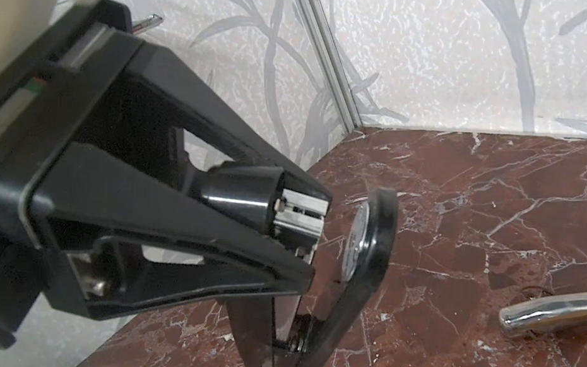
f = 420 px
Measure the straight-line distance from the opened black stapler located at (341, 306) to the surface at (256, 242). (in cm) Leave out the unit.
4.1
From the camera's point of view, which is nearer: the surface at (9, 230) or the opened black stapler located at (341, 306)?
surface at (9, 230)
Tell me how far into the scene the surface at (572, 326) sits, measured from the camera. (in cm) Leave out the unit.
33.6
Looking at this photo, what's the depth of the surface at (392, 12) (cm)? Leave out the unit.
73.3
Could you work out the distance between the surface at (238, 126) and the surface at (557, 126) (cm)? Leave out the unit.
61.2
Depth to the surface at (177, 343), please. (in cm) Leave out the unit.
57.6
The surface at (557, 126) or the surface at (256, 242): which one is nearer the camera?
surface at (256, 242)
